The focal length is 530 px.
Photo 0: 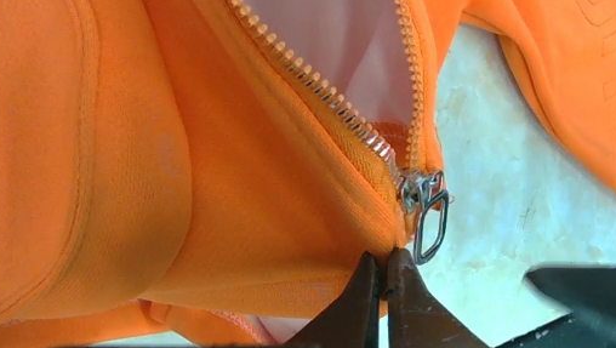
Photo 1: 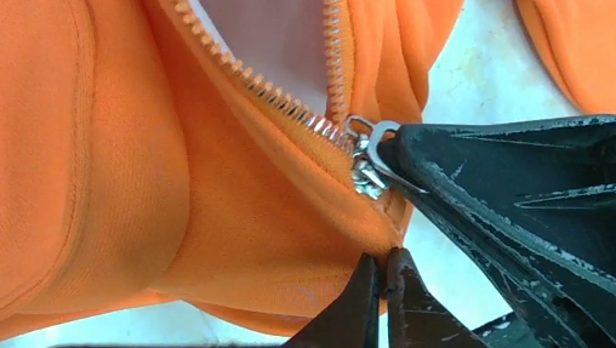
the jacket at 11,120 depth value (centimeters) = 13.5
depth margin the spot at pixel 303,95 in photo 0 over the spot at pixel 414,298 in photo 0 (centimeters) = 2.5
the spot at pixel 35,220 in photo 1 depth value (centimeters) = 13.5
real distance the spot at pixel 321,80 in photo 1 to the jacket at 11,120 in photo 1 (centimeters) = 7.4
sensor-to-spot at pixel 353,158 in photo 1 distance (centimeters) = 13.6
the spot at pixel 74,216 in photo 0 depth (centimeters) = 13.5
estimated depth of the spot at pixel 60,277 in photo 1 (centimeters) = 13.9
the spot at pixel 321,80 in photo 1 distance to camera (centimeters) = 13.5
